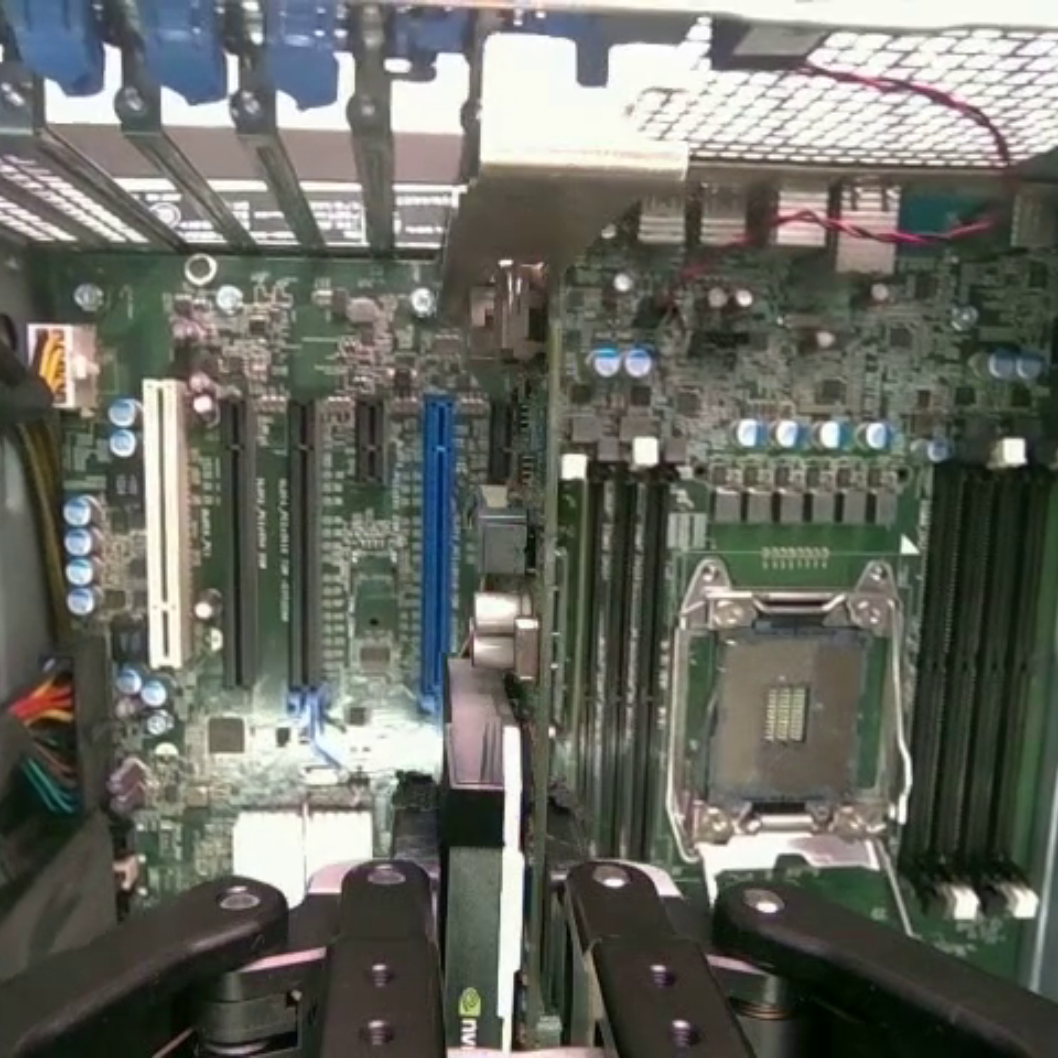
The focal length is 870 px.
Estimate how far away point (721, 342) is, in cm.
25.9
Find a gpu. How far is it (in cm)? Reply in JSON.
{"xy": [479, 847], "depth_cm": 12.2}
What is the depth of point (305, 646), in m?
0.273
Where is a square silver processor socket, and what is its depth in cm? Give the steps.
Location: (785, 717)
Endpoints: (782, 828), (785, 588)
Apparent span = √((785 - 782)² + (828 - 588)²) = 240 px
Physical span ≈ 8.0 cm
Depth = focal length × physical span / apparent span = 870 × 8.0 / 240 = 29.0 cm
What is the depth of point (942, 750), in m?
0.286
